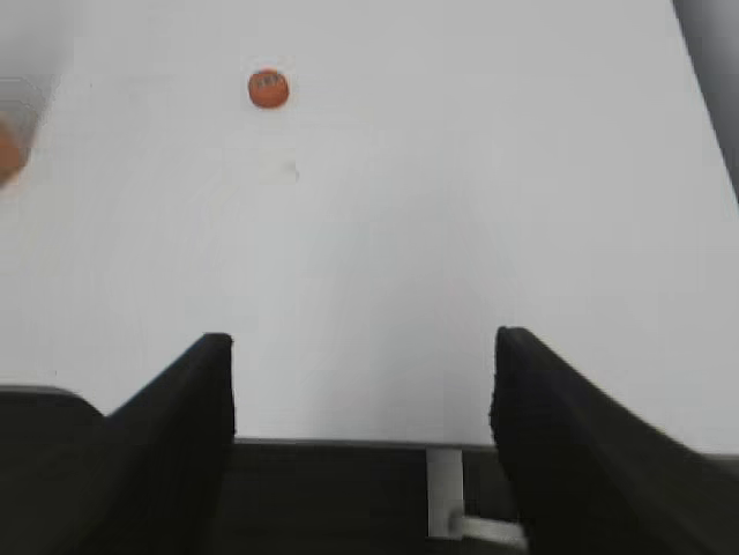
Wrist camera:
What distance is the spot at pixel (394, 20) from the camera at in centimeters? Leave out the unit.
46.5
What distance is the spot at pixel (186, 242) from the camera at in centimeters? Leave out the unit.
36.7
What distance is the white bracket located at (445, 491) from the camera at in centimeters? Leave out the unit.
88.7
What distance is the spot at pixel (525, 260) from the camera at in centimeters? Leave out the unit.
37.5
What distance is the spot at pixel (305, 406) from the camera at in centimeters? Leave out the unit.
32.5
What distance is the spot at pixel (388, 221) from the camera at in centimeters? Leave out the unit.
38.2
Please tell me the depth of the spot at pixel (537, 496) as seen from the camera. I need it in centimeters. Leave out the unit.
9.7
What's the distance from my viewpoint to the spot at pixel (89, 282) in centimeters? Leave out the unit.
35.0
